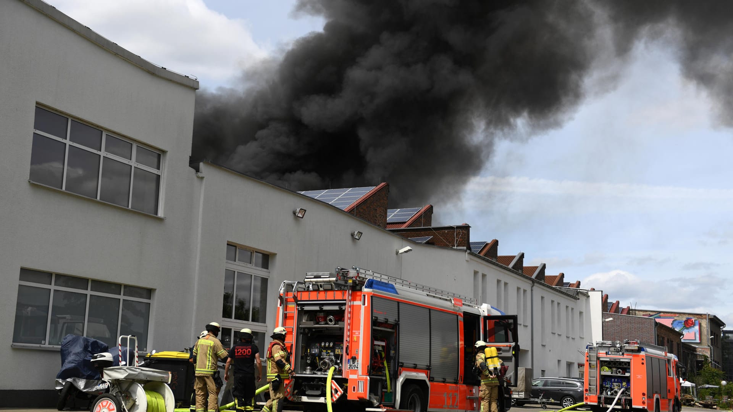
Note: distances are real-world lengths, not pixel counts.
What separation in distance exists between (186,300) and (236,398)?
15.6 feet

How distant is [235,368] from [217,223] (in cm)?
598

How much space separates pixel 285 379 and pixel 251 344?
123cm

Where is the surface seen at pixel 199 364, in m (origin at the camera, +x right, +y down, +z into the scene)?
(-2.76, 2.63, 11.88)

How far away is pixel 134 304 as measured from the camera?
51.4ft

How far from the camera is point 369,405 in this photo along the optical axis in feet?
43.4

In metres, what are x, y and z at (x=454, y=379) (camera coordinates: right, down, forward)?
(1.94, 3.84, 15.90)

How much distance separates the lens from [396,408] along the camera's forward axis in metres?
13.7

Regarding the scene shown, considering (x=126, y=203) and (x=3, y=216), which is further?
(x=126, y=203)

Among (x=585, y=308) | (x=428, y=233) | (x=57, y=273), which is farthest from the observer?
(x=585, y=308)

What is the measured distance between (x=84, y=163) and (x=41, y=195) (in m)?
1.45

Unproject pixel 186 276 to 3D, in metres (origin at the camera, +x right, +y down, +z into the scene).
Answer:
(-4.21, 1.65, 16.81)

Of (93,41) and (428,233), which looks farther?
(428,233)

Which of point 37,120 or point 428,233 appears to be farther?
point 428,233

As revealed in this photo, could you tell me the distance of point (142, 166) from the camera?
16.2m

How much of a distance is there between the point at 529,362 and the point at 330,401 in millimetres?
26590

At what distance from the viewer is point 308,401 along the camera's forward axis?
43.5ft

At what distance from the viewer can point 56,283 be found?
14.0 m

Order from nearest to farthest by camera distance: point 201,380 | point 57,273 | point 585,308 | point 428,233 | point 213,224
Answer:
1. point 201,380
2. point 57,273
3. point 213,224
4. point 428,233
5. point 585,308

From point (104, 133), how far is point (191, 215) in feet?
9.49

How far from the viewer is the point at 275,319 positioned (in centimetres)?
1981

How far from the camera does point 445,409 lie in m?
15.5

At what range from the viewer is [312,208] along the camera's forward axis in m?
21.4
